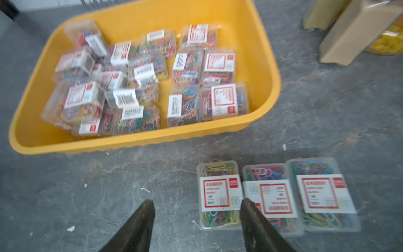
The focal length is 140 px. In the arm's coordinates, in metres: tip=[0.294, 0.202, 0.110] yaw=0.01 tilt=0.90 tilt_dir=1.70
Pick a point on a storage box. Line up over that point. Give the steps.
Storage box: pixel (139, 139)
Going straight down, the gripper lands at: (207, 201)
Error right in the picture ~ -0.069 m
Error up in the picture ~ 0.057 m
Picture right, in the arm's axes = (cos(yaw), sin(yaw)) = (cos(0.01), sin(0.01)) = (1.000, 0.010)
Picture up, in the arm's axes = (-sin(yaw), cos(yaw)) = (-0.010, 1.000)
Move = error right * picture right + error up * picture up = -0.069 * (1.000, 0.010) + 0.057 * (-0.010, 1.000) = (-0.070, 0.056) m
Target = tip + move = (0.294, 0.202) + (-0.070, 0.056) = (0.224, 0.258) m
Distance to move = sqrt((-0.070)**2 + 0.056**2) = 0.090 m
Lined up before moving (within 0.02 m)? 0.090 >= 0.02, so no
